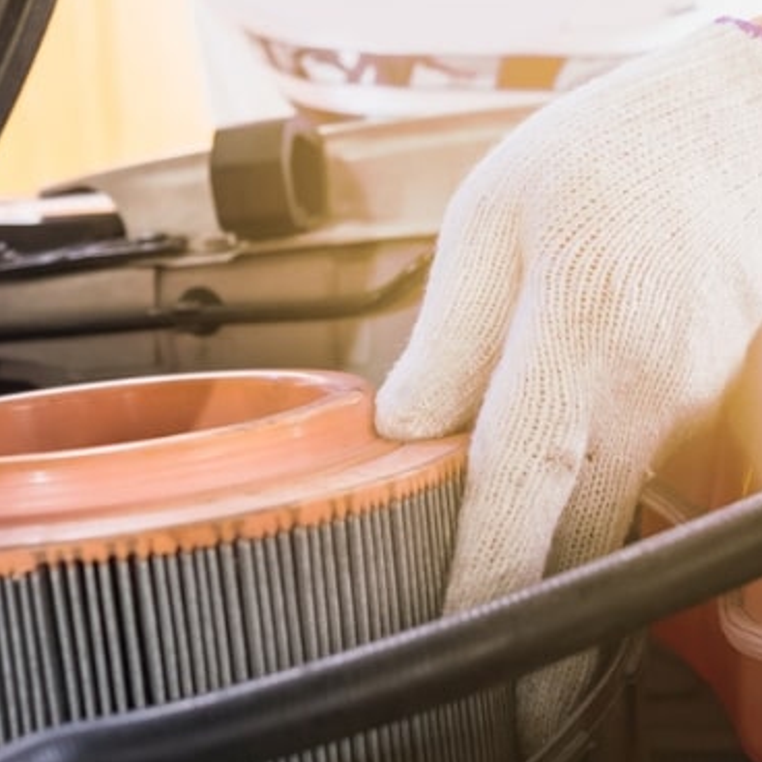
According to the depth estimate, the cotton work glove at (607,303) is 0.502m from the camera.
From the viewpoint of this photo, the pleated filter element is 0.467m away.
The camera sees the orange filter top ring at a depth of 0.498m.
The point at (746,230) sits 0.518m from the camera.
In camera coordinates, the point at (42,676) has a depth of 0.472m.
